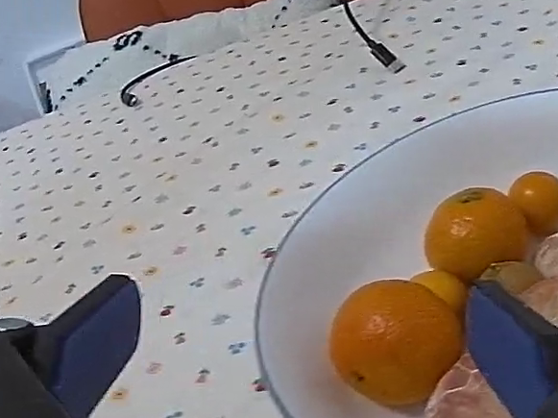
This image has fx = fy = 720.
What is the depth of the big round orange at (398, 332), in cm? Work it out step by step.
Physical span ≈ 4.0 cm
Edges: (355, 390), (430, 290)
Span in pixels = √((430 - 355)² + (390 - 290)²) = 125 px
Distance from the camera = focal length × physical span / span in pixels = 720 × 4.0 / 125 = 23.0 cm
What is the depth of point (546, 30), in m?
0.46
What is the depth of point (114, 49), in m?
1.01
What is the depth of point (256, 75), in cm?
56.0
